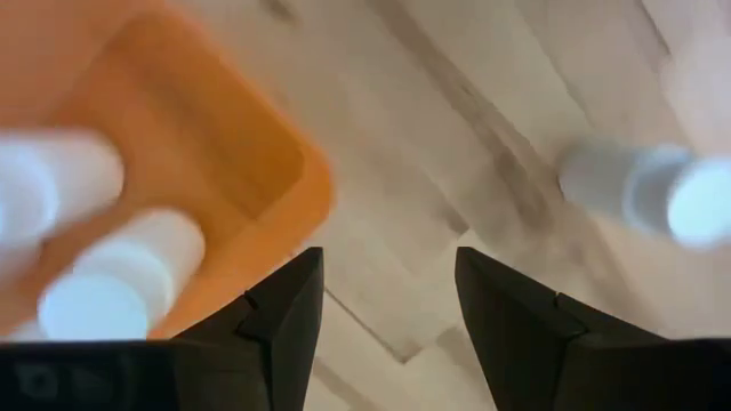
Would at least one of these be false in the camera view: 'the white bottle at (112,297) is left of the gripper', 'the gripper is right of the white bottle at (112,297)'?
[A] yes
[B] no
B
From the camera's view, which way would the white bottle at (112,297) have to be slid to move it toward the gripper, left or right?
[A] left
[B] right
B
